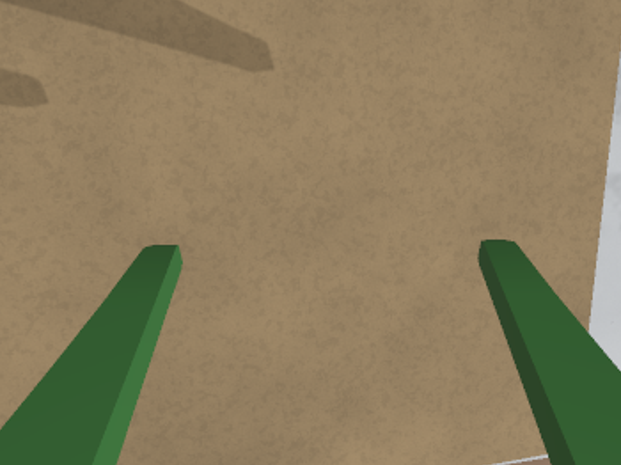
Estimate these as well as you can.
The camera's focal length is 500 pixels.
pixel (93, 57) further than 400 mm from cam
Write 1 for yes and 0 for no. 0
the box seen at (251, 141) further than 82 mm from cam
Write 1 for yes and 0 for no. 1
pixel (155, 43) further than 300 mm from cam
Write 1 for yes and 0 for no. 0
pixel (295, 284) further than 77 mm from cam
Write 1 for yes and 0 for no. 1
pixel (416, 112) further than 69 mm from cam
Write 1 for yes and 0 for no. 1
